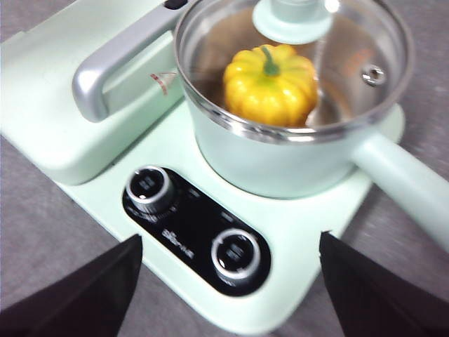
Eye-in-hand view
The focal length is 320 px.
With the gripper as reference, the pumpkin sits to the right.
Lining my fingers up with the small steamer takes a sideways move of 3.1 centimeters right.
In the wrist view, the vertical jog that puts the tool tip in line with the pumpkin is 4.3 centimeters up.
Distance from the claw tips to the lid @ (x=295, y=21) is estimated at 14.3 centimeters.
